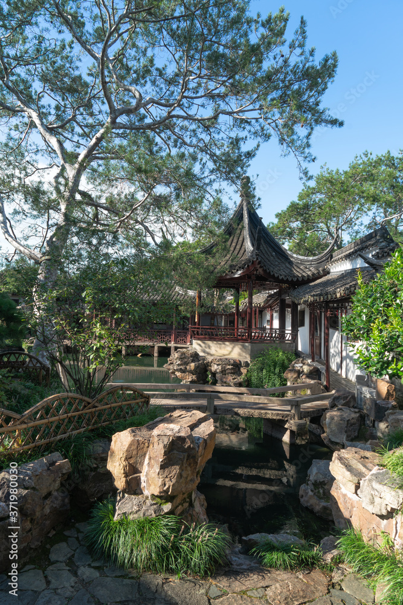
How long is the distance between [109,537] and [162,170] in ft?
20.7

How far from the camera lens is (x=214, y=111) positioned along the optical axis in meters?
9.30

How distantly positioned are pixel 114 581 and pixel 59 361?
3166 mm

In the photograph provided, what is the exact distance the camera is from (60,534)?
3752 millimetres

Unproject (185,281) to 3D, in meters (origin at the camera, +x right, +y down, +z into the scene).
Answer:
(-0.40, -0.51, 8.73)

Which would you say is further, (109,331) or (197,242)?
(197,242)

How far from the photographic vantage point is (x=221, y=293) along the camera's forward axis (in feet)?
55.0

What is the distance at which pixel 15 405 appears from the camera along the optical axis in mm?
5492

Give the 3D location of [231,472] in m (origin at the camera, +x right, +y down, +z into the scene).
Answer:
(0.59, 3.38, 7.09)

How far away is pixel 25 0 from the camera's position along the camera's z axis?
7379 millimetres

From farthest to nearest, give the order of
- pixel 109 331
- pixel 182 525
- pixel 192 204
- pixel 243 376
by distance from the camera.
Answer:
pixel 243 376 → pixel 192 204 → pixel 109 331 → pixel 182 525

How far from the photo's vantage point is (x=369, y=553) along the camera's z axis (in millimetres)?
3512

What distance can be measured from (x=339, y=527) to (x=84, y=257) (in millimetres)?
5777

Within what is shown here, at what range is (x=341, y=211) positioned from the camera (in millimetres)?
25016

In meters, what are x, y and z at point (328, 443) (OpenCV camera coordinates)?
(2.75, 3.03, 7.65)

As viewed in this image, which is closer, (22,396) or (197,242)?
(22,396)

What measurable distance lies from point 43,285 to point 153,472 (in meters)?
3.54

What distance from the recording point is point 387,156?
23.9 meters

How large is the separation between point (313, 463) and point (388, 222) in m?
23.4

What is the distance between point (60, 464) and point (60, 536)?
70 cm

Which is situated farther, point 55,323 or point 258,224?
point 258,224

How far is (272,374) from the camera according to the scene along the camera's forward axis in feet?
38.6

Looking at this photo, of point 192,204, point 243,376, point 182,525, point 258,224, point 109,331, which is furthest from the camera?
point 258,224
